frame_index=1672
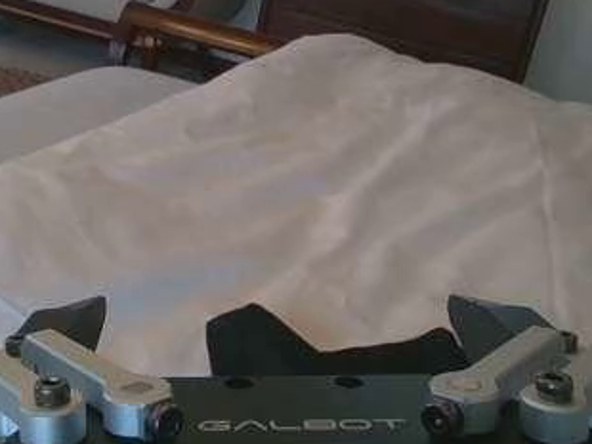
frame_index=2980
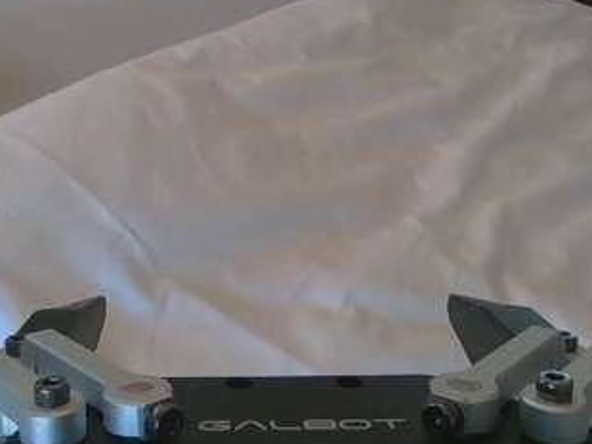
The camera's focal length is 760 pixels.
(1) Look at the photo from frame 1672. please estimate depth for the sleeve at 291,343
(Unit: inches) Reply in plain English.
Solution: Somewhere near 17.7 inches.
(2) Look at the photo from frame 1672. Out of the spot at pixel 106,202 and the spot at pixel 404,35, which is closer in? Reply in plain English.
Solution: The spot at pixel 106,202 is closest.
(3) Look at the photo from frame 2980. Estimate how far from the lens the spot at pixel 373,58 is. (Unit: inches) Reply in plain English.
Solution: About 32.8 inches from the camera.
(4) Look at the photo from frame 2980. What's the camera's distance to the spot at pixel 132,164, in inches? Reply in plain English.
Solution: Its depth is about 18.6 inches.
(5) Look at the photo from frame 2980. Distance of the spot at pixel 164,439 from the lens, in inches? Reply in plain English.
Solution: Its depth is about 4.9 inches.
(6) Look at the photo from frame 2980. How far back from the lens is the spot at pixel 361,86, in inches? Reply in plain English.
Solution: Estimated at 29.8 inches.
